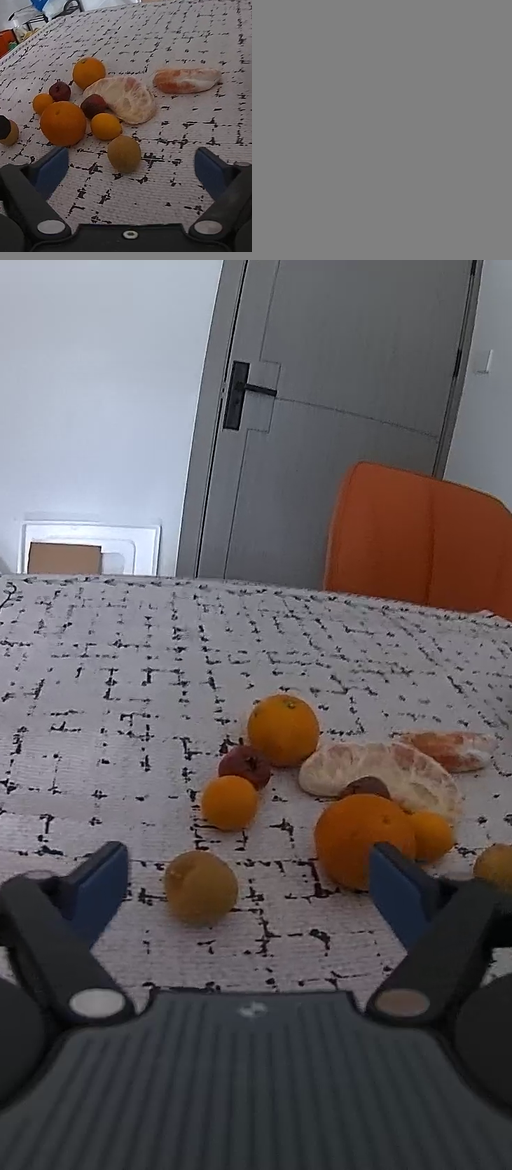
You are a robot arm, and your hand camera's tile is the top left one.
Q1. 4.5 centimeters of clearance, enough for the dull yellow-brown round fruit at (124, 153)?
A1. yep

